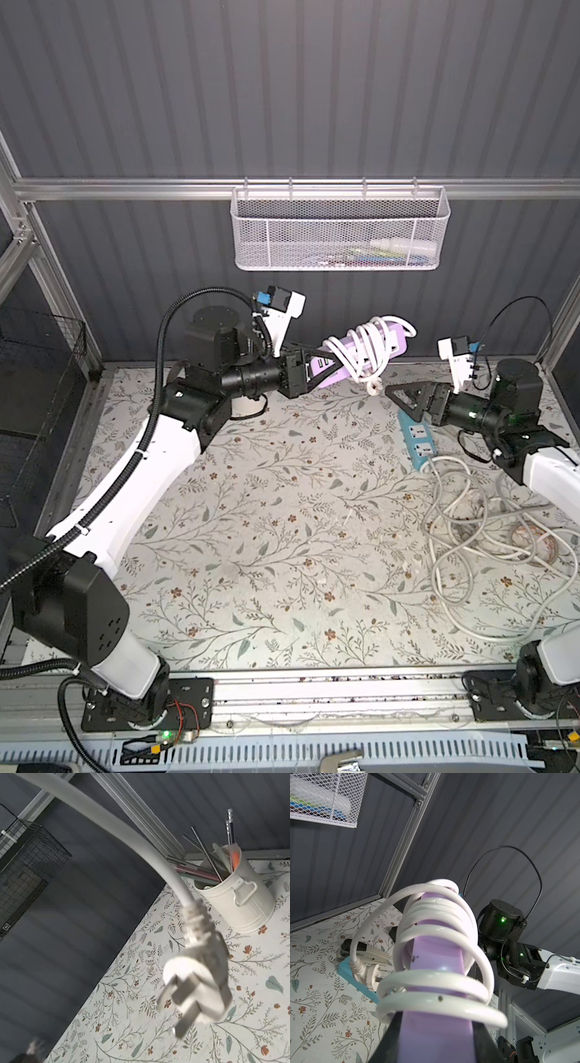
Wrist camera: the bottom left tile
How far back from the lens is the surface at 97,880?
80.1 cm.
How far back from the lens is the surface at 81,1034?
68.8 cm.
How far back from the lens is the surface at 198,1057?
41.1 cm.
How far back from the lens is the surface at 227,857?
45.9 cm.
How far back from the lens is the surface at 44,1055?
80.8 cm.
